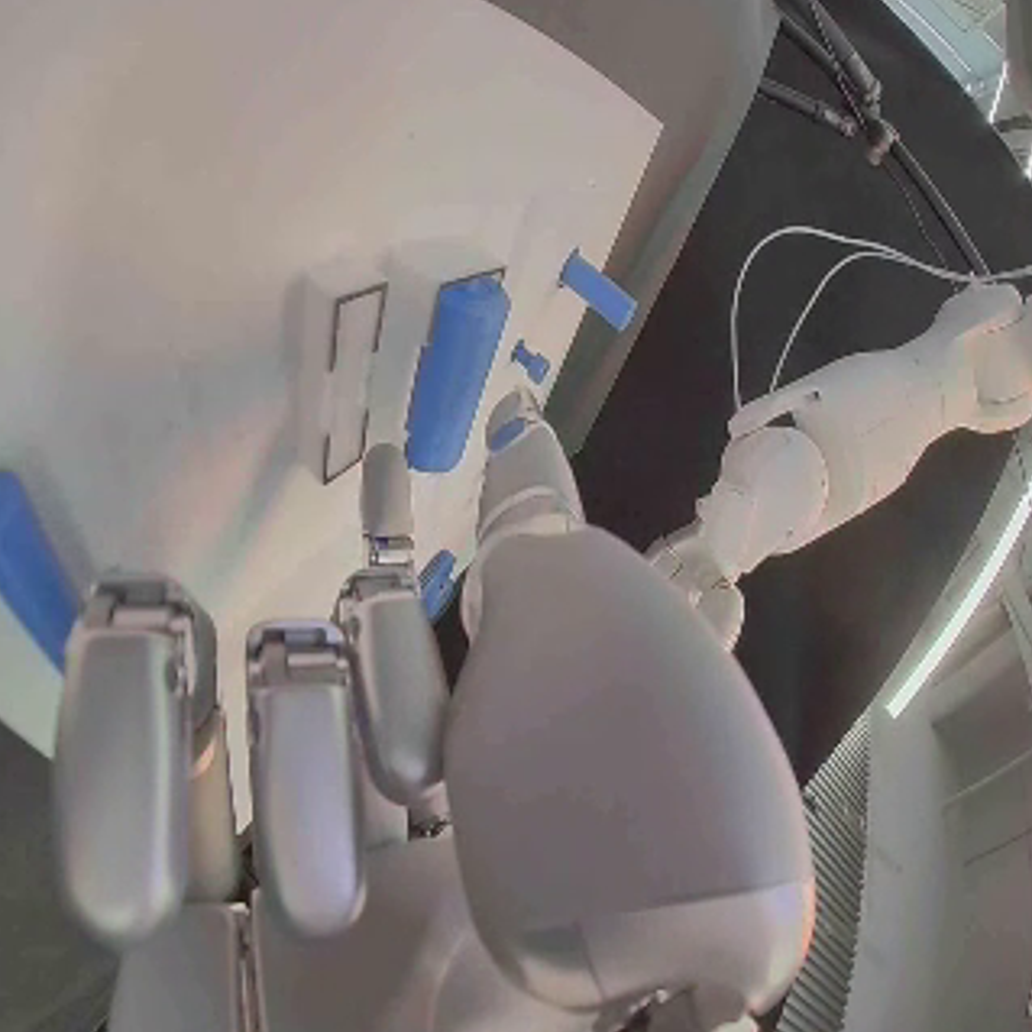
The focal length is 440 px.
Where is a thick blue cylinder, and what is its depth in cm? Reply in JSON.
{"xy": [467, 325], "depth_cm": 12.7}
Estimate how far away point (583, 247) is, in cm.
23.5
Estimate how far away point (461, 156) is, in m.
0.113
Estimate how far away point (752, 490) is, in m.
0.302
